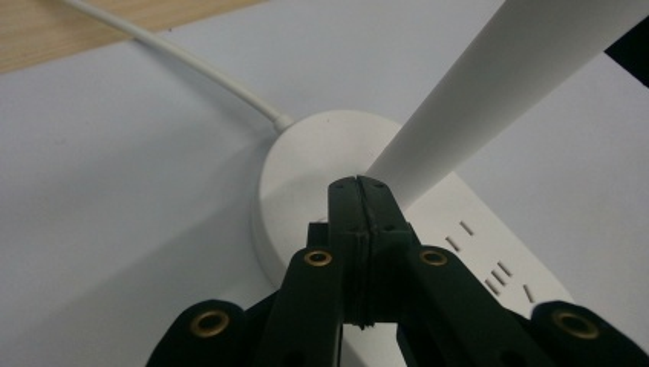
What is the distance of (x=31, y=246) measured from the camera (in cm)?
12.5

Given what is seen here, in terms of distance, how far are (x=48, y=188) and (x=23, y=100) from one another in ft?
0.158

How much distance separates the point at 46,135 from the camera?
0.478 feet

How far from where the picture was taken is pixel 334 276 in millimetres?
64

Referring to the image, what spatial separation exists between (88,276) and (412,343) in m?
0.123

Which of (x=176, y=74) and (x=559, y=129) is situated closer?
(x=176, y=74)

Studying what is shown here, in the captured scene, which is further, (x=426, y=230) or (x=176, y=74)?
(x=176, y=74)

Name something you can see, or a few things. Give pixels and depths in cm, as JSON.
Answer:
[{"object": "stem", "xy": [489, 92], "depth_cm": 7.8}]

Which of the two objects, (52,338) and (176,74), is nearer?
(52,338)

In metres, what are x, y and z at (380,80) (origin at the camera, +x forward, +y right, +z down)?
(0.230, 0.039, -0.072)

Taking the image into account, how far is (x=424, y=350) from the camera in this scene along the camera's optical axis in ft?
0.211

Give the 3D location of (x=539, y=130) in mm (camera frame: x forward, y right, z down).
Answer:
(260, 169, -42)

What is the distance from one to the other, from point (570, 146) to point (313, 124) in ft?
0.752

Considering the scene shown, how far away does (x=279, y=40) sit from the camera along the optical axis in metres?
0.218

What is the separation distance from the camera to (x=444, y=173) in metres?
0.098

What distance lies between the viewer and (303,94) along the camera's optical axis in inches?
7.99

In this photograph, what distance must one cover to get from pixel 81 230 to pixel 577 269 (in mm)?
267

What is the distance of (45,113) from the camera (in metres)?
0.150
